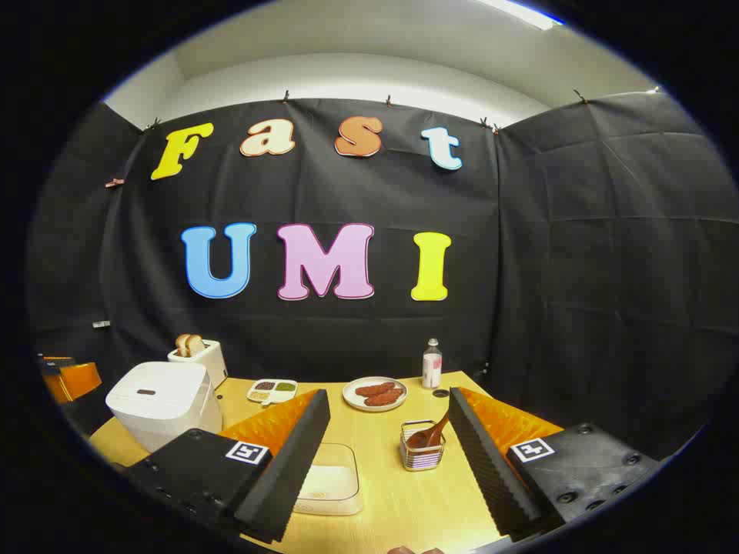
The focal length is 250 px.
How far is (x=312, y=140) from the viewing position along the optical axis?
883 mm

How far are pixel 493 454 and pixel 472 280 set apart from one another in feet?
3.522

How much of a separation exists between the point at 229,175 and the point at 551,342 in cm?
150.5

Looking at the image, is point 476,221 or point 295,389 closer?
point 295,389

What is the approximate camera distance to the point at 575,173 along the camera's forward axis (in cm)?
64.8

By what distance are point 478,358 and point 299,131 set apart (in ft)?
4.781

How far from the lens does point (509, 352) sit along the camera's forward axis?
0.961 meters

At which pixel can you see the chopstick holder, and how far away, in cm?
(425, 455), 33.1 cm

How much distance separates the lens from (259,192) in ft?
2.763

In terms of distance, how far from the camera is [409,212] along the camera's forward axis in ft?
3.207

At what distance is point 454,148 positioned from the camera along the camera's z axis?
1.052 meters

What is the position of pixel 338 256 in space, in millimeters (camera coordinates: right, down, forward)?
(-116, -86, 907)

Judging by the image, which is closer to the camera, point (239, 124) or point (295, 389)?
point (295, 389)

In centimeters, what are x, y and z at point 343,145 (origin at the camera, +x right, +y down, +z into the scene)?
(-11.9, -62.8, 90.4)

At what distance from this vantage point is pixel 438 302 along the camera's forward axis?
100.5 cm

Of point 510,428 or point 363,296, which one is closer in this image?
point 510,428

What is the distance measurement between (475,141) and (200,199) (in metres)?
1.394

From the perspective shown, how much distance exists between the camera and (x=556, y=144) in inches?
27.75
